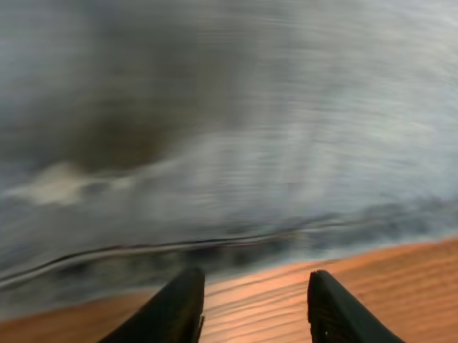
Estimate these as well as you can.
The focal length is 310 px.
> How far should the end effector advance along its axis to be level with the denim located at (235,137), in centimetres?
7.1 cm.
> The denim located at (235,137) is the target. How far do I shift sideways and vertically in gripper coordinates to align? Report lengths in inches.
Left 0.4 in, then up 0.8 in.
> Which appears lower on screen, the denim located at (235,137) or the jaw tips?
The jaw tips.
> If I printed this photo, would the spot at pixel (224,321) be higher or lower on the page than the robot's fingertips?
Lower.
